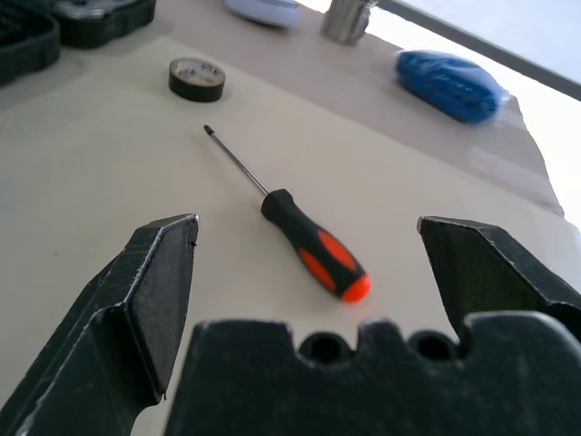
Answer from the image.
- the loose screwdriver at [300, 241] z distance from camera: 231 mm
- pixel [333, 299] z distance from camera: 229 mm
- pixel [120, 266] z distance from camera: 66 mm
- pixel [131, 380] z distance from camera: 63 mm
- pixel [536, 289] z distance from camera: 60 mm
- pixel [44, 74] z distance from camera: 297 mm
